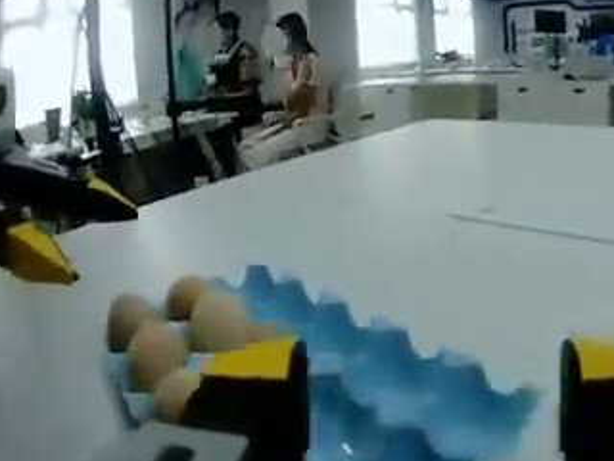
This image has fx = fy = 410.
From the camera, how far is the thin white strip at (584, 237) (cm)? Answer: 31.6 cm
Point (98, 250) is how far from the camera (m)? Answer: 0.507 m
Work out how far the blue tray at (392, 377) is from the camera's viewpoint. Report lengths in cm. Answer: 20.1 cm
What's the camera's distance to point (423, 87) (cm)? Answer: 296.1 cm
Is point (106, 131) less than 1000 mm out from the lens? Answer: yep
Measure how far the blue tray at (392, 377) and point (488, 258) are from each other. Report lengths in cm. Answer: 18.1 cm
